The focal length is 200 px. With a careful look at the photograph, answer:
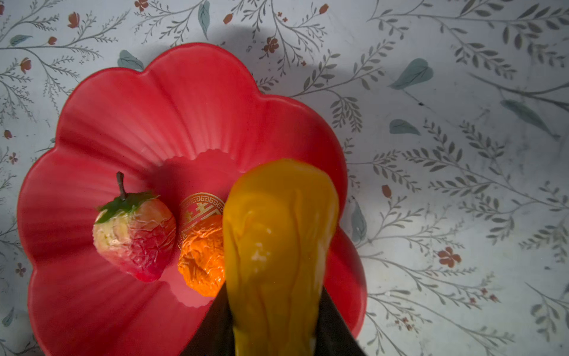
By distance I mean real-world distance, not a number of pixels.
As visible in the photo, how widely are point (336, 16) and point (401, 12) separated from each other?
0.161ft

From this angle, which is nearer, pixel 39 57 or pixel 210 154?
pixel 210 154

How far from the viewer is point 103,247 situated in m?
0.14

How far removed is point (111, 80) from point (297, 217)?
6.53 inches

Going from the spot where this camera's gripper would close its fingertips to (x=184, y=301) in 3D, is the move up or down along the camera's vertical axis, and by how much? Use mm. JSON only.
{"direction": "down", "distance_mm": 61}

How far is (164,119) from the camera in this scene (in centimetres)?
16.5

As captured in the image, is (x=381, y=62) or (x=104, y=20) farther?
(x=104, y=20)

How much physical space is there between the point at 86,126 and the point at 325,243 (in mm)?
192

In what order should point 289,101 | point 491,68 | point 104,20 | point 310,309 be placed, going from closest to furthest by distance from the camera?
point 310,309
point 289,101
point 491,68
point 104,20

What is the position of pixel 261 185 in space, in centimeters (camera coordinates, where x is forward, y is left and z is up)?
(7.0, 0.5, -0.4)

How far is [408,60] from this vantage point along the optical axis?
156 mm

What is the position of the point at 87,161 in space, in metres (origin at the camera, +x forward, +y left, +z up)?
(0.163, 0.153, 0.009)

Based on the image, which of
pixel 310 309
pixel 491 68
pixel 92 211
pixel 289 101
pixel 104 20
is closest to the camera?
pixel 310 309

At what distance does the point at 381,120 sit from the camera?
159mm

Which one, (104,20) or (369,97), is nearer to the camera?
(369,97)

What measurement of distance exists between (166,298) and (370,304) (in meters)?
0.18

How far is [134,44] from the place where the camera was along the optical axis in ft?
0.64

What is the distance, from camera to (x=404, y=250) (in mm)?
156

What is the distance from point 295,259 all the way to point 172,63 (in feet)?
0.47

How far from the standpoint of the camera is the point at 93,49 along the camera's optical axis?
0.669 ft

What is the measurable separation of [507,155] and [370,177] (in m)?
0.10

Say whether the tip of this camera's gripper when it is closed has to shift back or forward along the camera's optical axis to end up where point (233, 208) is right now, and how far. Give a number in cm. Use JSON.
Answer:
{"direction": "back", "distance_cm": 2.3}

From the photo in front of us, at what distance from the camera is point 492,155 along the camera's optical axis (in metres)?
0.15

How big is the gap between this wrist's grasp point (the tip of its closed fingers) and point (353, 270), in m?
0.05

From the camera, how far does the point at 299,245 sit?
65mm

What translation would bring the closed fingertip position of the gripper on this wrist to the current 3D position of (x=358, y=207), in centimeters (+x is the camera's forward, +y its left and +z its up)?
(6.7, -6.9, 2.5)

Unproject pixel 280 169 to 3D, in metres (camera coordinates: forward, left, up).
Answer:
(0.074, -0.002, 0.001)
